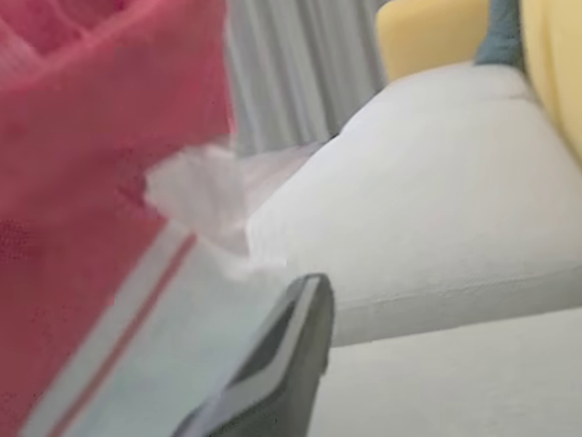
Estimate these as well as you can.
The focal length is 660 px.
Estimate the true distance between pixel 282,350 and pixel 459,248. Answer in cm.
Around 62.4 cm.
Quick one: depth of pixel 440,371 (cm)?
I'd estimate 41.1 cm.
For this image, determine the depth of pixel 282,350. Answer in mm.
It's 96 mm away.
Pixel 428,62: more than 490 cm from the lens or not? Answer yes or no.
no
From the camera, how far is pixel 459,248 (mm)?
The depth is 693 mm.
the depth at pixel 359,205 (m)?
Roughly 0.902 m.
